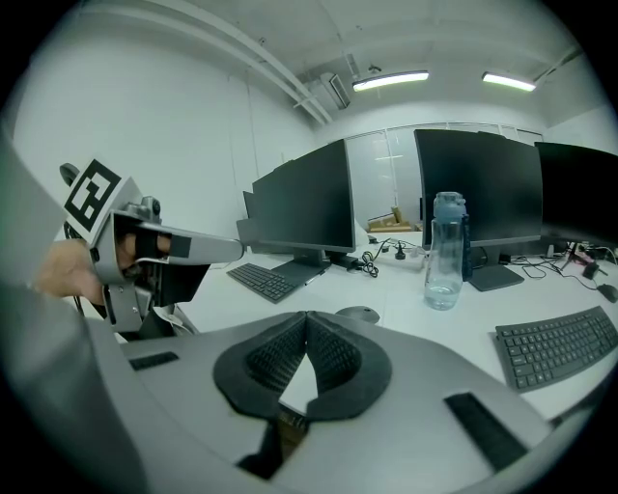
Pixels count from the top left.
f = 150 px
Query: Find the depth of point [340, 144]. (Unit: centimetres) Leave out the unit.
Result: 35.5
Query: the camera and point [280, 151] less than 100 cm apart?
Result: No
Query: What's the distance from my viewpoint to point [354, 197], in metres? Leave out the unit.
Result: 2.696
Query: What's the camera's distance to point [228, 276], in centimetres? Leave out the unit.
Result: 64.4
